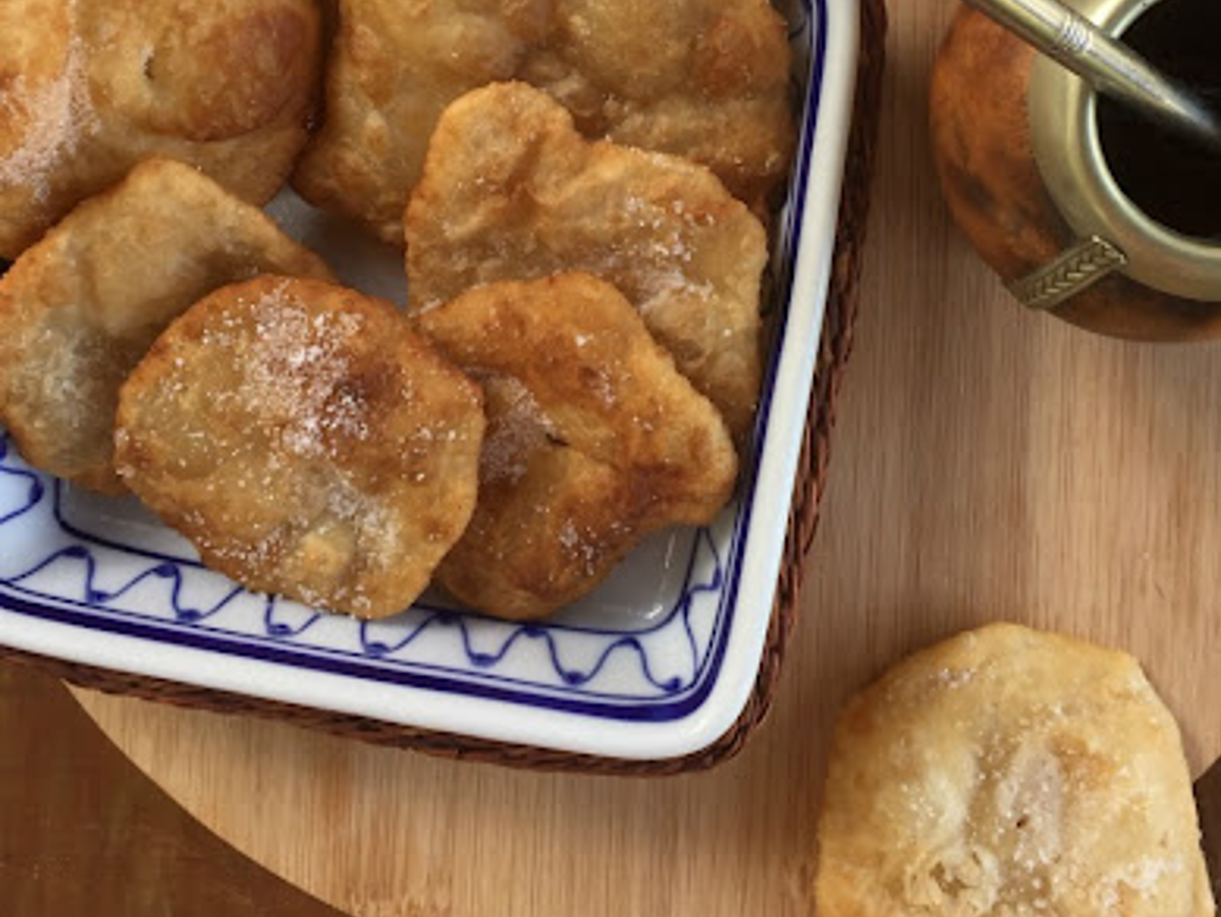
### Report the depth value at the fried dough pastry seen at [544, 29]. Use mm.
548 mm.

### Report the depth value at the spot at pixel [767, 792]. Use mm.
592 mm.

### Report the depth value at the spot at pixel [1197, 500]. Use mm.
593 mm.

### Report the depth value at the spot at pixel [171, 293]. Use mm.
532 mm.

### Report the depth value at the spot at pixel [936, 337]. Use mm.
594 mm.

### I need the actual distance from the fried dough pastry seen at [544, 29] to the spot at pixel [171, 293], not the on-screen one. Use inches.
Looks like 3.4 in.

